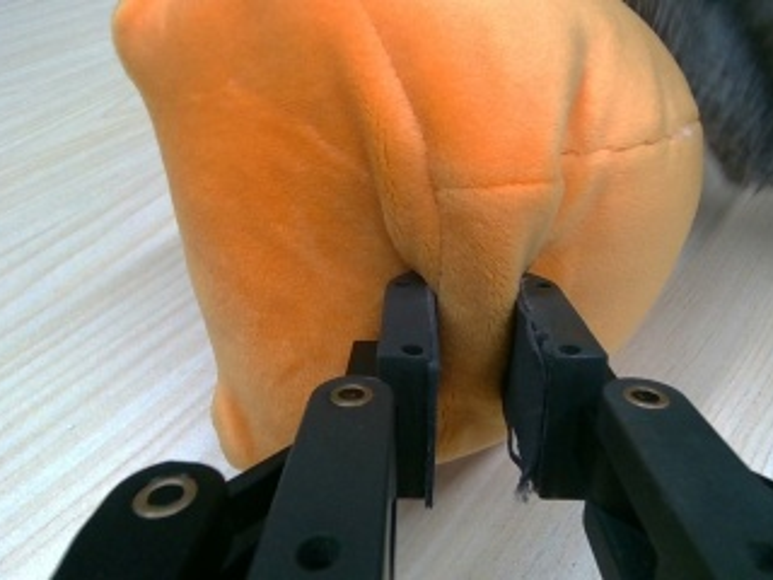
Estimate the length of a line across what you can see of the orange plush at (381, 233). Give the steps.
Actual size ≈ 10.3 cm
Opposite edges: (182, 233), (684, 233)
Size in the image = 684 - 182 = 502 px
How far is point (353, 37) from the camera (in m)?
0.088
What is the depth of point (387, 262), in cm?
9.6
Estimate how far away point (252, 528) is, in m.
0.063
